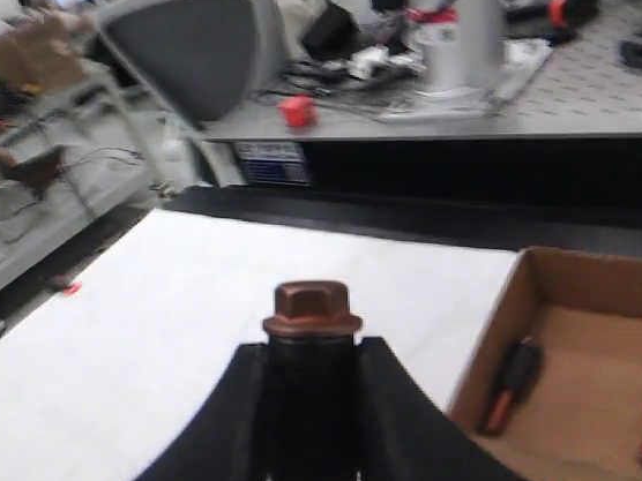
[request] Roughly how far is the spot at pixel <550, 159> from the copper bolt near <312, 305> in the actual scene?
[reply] Roughly 46.9 cm
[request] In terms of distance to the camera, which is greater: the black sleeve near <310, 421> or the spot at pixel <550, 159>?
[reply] The spot at pixel <550, 159>
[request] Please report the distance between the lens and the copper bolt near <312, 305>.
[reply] Roughly 10.8 cm
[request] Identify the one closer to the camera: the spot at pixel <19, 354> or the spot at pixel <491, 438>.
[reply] The spot at pixel <491, 438>
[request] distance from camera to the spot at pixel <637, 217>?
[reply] Roughly 47.4 cm
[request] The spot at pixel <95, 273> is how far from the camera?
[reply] Roughly 61.6 cm
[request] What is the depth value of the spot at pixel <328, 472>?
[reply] Roughly 10.6 cm
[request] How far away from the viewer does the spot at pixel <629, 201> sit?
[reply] Roughly 49.3 cm
